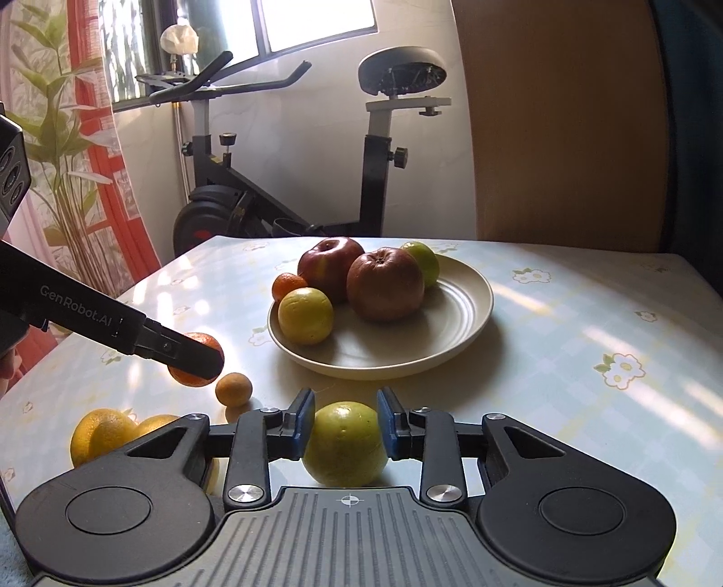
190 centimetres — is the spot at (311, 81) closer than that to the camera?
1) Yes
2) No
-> 1
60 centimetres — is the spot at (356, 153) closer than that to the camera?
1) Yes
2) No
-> 2
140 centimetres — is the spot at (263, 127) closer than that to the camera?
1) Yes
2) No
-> 1
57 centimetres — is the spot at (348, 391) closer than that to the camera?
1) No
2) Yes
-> 2
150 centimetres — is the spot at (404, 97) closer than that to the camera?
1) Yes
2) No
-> 1
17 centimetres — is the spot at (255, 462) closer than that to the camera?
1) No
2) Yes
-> 2
